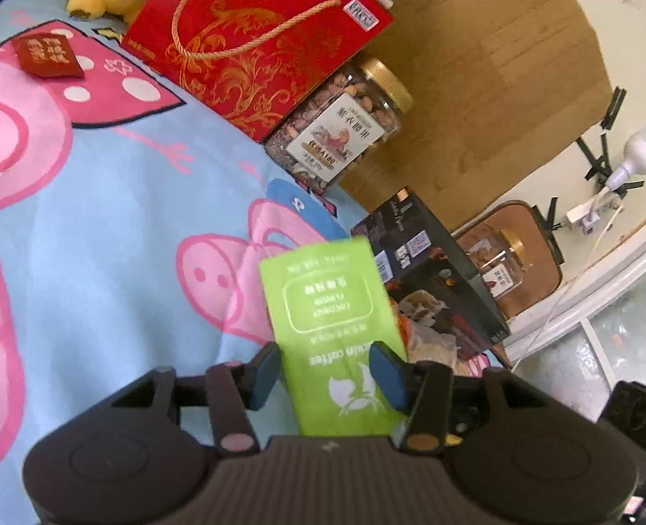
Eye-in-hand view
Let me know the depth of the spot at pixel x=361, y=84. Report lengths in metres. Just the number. 0.273
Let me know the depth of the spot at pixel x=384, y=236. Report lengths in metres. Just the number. 0.303
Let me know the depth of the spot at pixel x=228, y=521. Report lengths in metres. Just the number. 0.036
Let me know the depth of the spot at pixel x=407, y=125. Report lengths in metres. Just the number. 0.427
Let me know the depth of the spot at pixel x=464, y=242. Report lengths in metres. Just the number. 0.554
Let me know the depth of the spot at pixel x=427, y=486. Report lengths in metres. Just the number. 0.044
